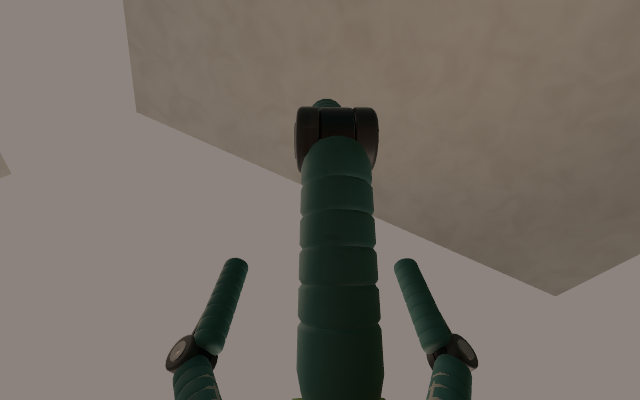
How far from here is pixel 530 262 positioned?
141.41 inches

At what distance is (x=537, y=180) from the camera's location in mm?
2889

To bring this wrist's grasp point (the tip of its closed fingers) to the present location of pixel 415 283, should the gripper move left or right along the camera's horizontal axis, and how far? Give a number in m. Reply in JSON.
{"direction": "right", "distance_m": 0.049}

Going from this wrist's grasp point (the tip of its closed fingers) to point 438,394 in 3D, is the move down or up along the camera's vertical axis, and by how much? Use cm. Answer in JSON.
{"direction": "down", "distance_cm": 5.4}

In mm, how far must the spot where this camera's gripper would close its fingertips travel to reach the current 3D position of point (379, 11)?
2866

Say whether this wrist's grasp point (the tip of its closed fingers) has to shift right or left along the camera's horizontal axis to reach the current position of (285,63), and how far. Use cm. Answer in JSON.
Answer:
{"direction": "left", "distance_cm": 38.8}

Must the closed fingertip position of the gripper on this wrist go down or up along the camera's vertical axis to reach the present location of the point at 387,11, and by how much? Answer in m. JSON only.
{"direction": "up", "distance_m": 1.784}

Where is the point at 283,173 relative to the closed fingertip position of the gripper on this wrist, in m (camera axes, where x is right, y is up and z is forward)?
(-0.541, 0.406, 3.463)

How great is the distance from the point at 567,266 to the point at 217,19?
5563 mm

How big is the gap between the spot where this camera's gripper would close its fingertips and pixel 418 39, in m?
2.88

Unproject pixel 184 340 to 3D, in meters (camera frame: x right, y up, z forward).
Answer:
(-0.058, -0.060, 0.104)

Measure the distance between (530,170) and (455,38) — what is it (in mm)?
1757

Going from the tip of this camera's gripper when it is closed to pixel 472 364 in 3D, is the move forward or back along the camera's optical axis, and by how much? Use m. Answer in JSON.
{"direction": "back", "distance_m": 0.032}

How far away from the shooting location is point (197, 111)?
10.823 feet

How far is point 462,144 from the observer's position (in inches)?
111.42

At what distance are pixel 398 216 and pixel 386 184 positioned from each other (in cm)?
58.7

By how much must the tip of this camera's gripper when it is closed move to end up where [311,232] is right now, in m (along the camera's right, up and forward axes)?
(-0.003, 0.009, -0.090)

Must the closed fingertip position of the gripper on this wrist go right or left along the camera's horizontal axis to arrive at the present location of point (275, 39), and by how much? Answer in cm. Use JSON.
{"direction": "left", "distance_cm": 47.9}

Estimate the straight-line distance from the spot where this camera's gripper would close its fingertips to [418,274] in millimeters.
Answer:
59

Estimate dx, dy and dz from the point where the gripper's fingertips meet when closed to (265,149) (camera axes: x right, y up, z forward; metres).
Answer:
(-0.769, 0.725, 3.290)
